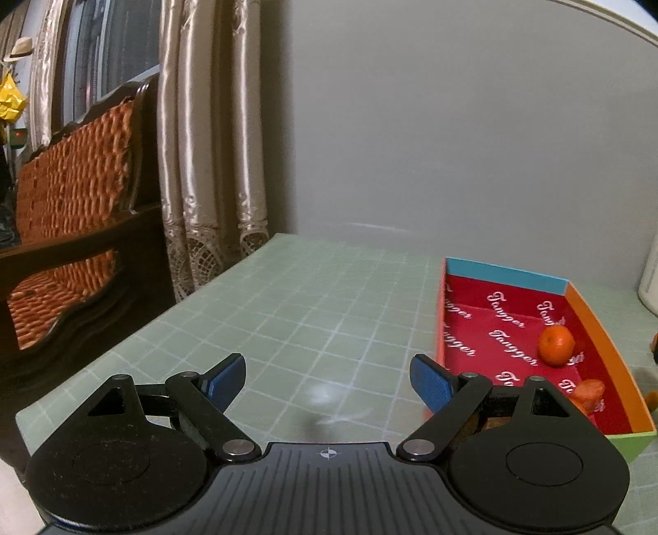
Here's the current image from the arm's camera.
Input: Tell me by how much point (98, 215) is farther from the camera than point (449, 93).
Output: 5.9 inches
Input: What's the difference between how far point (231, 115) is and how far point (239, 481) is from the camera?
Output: 17.1 inches
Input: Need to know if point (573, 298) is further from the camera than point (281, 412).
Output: yes
